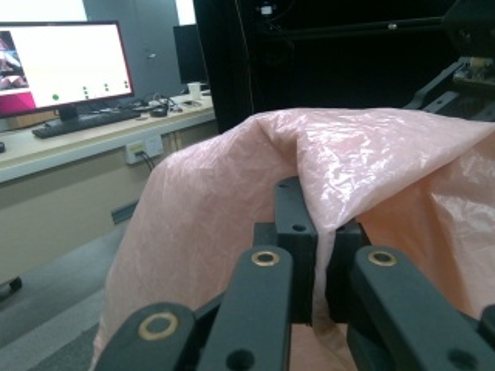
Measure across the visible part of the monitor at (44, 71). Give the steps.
Physical size ~ 35.8 cm
Edge pixels: (44, 23), (45, 111)
Size in pixels = sqrt((45 - 44)**2 + (111 - 23)**2) = 88 px
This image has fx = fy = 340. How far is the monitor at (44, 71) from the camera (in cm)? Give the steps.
Depth = focal length * physical size / size in pixels = 340 * 35.8 / 88 = 138.3 cm
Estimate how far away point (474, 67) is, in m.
0.186
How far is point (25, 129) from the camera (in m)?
1.479
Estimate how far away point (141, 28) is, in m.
4.769
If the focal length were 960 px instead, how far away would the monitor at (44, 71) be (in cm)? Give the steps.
Depth = focal length * physical size / size in pixels = 960 * 35.8 / 88 = 390.5 cm
